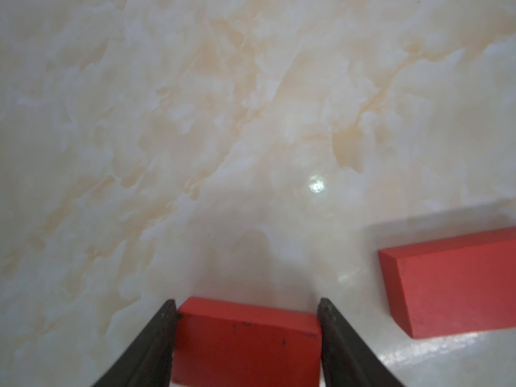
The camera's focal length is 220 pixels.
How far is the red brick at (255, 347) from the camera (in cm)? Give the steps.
True size ≈ 5.8 cm
Edges: (175, 341), (320, 353)
Apparent size = sqrt((320 - 175)^2 + (353 - 341)^2) = 145 px
Depth = focal length * true size / apparent size = 220 * 5.8 / 145 = 8.8 cm
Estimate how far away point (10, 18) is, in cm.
13.0
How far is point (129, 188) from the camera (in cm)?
11.4
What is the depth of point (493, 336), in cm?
8.9
